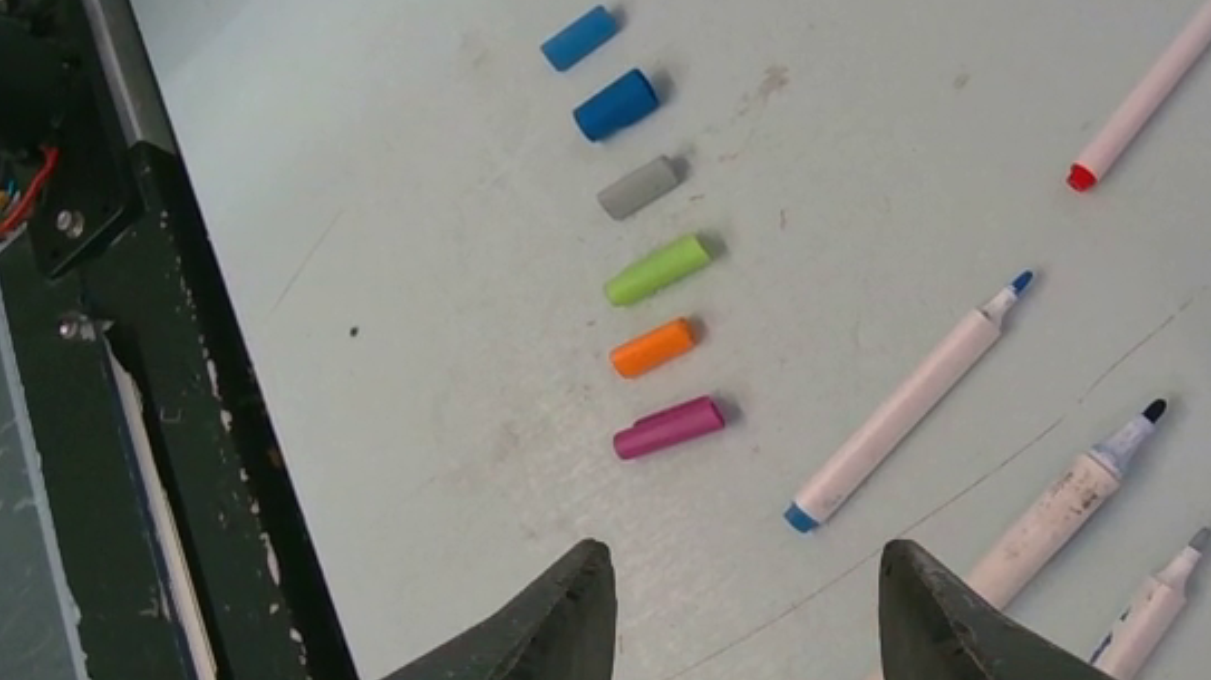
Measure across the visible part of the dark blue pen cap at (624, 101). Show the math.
True size ≈ 3.2 cm
Endpoints: (581, 127), (652, 85)
Apparent size = √((652 − 581)² + (127 − 85)²) = 82 px
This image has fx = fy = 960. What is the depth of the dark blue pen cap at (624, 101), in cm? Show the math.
Depth = focal length × true size / apparent size = 960 × 3.2 / 82 = 37.5 cm
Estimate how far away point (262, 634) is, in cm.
40.9
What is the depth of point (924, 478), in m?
0.314
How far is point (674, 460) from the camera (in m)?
0.350
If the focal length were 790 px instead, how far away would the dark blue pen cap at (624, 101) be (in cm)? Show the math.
Depth = focal length × true size / apparent size = 790 × 3.2 / 82 = 30.8 cm
